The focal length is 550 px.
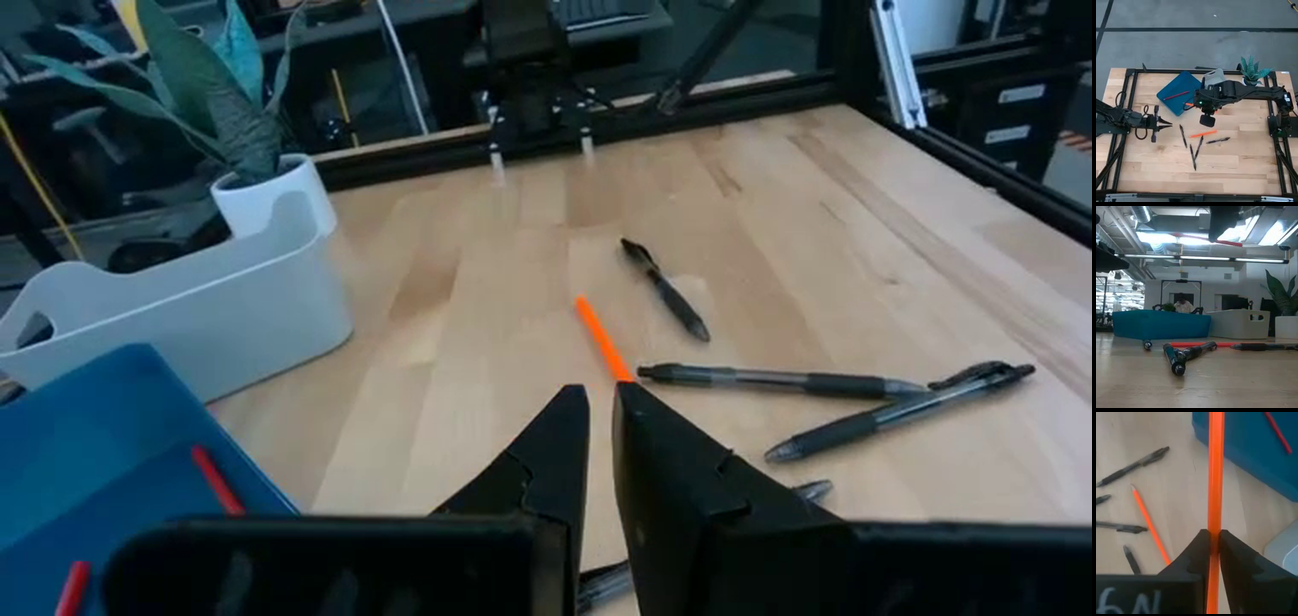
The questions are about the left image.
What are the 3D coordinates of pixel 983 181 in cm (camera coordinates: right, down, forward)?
(35.0, -10.7, 44.2)

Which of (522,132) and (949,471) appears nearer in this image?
(949,471)

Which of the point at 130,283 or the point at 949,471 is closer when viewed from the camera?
the point at 949,471

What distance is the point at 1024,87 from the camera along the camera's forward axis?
604mm

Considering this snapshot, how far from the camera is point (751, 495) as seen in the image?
6.3 cm

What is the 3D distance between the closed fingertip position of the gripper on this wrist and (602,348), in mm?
231

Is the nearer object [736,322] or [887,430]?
[887,430]

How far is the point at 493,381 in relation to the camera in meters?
0.337

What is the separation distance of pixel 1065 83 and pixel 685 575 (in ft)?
2.684

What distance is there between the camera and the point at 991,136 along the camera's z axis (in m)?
0.632

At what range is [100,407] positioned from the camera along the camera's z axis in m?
0.310

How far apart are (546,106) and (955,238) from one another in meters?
0.424

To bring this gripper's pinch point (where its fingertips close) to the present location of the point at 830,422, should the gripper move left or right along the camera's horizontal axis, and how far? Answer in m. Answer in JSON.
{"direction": "right", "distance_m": 0.121}

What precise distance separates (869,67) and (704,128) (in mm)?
187

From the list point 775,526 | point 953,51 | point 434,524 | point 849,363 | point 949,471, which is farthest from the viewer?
point 953,51

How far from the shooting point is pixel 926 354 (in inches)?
11.54

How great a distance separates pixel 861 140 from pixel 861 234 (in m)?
0.197

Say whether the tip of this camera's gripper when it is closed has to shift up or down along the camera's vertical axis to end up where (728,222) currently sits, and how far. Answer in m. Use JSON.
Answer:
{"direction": "up", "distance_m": 0.092}

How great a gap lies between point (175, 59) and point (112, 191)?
3.203 meters

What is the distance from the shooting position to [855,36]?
0.588 metres

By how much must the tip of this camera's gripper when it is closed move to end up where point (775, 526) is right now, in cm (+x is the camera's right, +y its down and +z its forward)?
(1.3, 0.3, -5.4)

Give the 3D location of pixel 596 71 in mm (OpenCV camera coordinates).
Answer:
(77, -410, 933)

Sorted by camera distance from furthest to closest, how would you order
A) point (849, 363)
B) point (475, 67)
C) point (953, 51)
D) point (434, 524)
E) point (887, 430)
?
point (475, 67), point (953, 51), point (849, 363), point (887, 430), point (434, 524)

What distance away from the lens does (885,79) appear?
22.29 inches

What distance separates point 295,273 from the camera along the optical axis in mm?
349

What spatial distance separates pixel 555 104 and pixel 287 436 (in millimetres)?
479

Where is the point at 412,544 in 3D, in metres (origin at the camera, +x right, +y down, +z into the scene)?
(-0.009, 0.014, 0.034)
